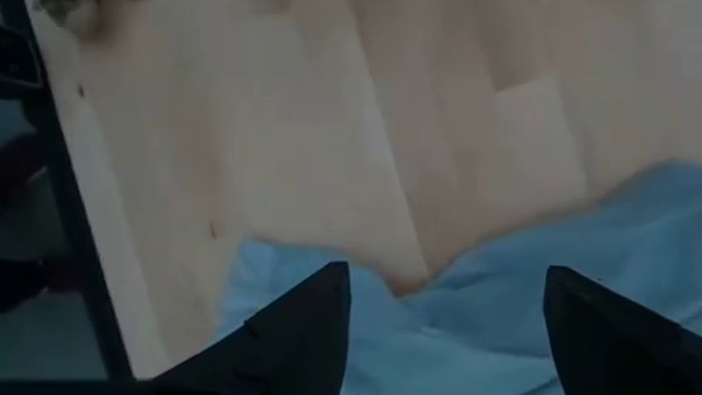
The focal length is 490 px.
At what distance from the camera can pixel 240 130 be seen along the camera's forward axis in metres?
0.388

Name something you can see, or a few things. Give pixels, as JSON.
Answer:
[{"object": "bag", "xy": [538, 327]}]

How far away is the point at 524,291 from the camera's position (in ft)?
1.042

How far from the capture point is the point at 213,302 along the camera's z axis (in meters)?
0.390

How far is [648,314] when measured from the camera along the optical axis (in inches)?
2.92

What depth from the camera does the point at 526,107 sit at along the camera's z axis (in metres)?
0.354

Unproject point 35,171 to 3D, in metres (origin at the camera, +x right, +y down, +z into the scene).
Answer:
(-0.714, -0.059, 1.180)

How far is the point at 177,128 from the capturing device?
39.6 centimetres

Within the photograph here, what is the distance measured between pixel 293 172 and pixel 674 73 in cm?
29.2

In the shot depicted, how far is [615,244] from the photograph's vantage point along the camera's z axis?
0.295 meters

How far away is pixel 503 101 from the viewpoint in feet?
1.169

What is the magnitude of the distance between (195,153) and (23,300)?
3.036 ft

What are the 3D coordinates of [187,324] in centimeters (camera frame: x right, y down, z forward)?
(-12.6, 9.9, 39.3)

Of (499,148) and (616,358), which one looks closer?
(616,358)

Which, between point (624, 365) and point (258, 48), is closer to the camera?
point (624, 365)

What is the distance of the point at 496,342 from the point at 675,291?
107 mm

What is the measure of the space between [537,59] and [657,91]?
0.091 meters

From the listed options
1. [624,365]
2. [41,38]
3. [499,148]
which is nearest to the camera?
[624,365]
